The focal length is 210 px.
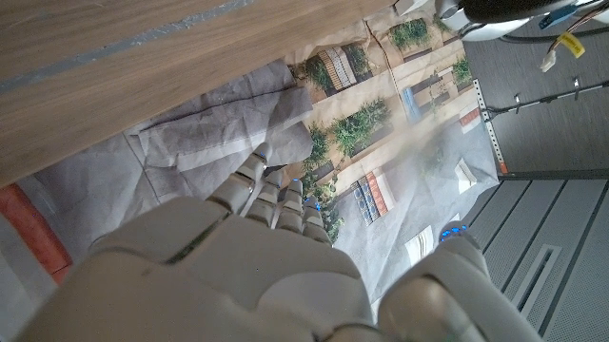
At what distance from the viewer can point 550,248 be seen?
1315 mm

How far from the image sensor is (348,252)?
0.66m

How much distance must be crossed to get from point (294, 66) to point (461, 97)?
752mm

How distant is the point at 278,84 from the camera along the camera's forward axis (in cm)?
59.4

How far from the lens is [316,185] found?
60.9 cm

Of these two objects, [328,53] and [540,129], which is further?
[540,129]

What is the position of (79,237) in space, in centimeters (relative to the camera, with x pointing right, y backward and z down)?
(-45.0, -42.0, 10.7)

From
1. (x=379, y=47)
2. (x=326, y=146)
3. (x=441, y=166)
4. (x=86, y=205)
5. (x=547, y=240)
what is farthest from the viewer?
(x=547, y=240)

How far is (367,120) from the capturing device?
69.5 cm

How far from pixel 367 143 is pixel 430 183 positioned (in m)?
0.30

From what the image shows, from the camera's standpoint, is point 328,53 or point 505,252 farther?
point 505,252

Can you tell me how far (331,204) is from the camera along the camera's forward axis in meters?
0.63

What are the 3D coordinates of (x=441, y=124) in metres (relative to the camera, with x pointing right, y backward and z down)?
(0.523, -0.838, -0.195)

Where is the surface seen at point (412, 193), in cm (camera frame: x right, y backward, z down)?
(37.1, -75.6, 4.9)

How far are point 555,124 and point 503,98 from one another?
370mm

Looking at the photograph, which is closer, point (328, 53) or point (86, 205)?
point (86, 205)

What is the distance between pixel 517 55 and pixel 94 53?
229.2cm

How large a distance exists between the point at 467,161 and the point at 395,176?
432 mm

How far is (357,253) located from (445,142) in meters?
0.55

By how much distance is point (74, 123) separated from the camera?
1.101 feet

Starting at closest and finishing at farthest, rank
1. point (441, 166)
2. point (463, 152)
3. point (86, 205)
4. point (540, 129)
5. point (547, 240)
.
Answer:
point (86, 205) → point (441, 166) → point (463, 152) → point (547, 240) → point (540, 129)

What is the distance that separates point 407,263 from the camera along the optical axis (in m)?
0.74

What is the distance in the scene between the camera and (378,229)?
70.3 centimetres
